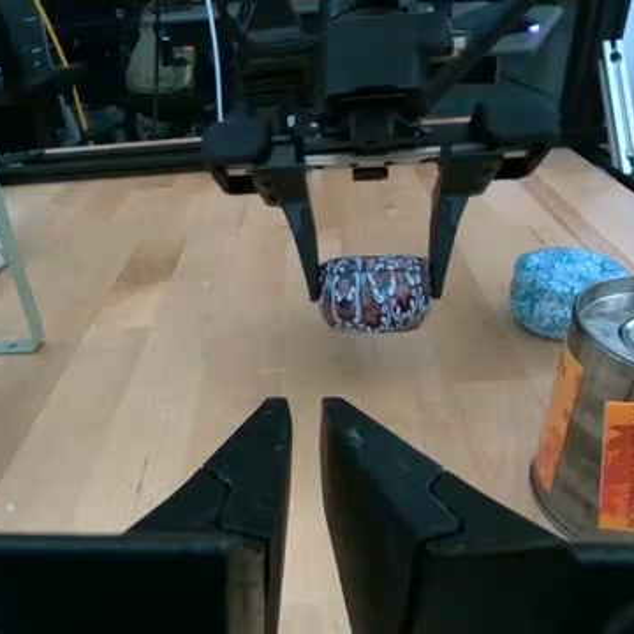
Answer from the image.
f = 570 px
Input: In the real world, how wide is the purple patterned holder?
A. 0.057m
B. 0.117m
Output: A
